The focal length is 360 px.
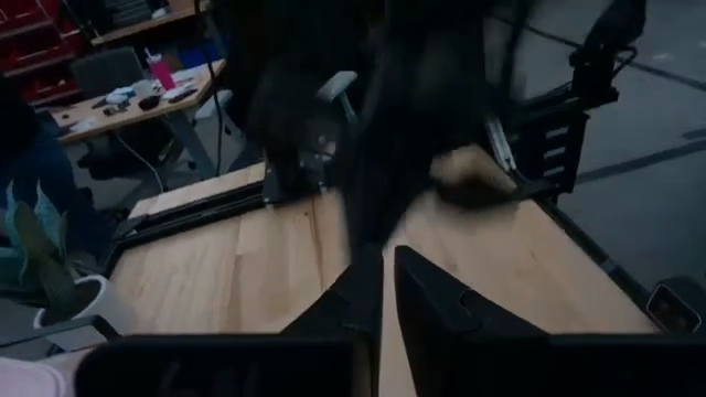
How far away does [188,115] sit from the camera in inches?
85.54

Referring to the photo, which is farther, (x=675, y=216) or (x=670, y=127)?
(x=670, y=127)

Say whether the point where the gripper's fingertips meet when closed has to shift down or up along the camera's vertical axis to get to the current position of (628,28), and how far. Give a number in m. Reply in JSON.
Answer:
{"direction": "up", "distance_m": 0.314}

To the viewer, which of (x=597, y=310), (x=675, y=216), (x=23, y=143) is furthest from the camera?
(x=675, y=216)

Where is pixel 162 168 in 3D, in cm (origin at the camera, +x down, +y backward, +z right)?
(-24.7, -258.5, -140.5)

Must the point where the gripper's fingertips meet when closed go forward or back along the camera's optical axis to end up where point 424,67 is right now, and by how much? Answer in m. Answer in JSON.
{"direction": "forward", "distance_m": 0.067}

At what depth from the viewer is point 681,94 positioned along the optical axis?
2.267 meters

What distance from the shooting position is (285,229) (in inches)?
24.68

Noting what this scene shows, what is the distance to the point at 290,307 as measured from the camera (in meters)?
0.486

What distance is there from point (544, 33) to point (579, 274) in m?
3.915

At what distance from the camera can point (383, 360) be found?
15.56 inches

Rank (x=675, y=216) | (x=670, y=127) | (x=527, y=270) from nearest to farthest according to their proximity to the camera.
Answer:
(x=527, y=270) → (x=675, y=216) → (x=670, y=127)

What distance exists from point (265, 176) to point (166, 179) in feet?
7.297

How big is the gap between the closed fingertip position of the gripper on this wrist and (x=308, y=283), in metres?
0.423

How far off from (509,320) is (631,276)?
44.7 cm

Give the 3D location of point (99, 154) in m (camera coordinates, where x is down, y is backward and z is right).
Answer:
(-0.313, -2.346, -1.697)

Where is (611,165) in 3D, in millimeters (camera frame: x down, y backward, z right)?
(-192, -1882, 1363)

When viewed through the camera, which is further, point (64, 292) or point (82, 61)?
point (82, 61)

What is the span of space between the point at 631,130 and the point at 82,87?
3.568m

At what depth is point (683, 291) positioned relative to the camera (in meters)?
0.336

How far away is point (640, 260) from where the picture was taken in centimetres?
140.3

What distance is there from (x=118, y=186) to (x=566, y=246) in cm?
319.0

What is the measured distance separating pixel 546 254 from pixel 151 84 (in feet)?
7.261

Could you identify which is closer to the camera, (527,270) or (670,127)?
(527,270)

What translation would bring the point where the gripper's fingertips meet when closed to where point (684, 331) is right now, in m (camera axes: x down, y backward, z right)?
(0.100, -0.216, 0.293)

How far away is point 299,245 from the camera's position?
23.04 inches

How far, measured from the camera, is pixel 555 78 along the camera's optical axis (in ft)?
8.992
